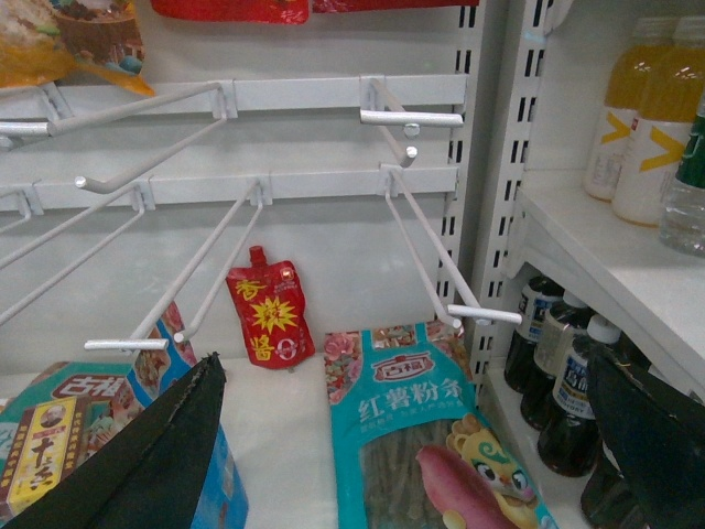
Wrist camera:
Is the teal packet at (x=424, y=442) left or right of the gripper, and by how much, in mm? Return JSON. Positive means left.
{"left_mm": -54}
Using the camera on the wrist, should the hand be nudged up or down to point right at the teal packet at (x=424, y=442)? Return JSON.
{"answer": "down"}
The teal packet at (x=424, y=442) — how far ahead of the fingertips along the approach axis, in mm? Return JSON.
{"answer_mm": 229}
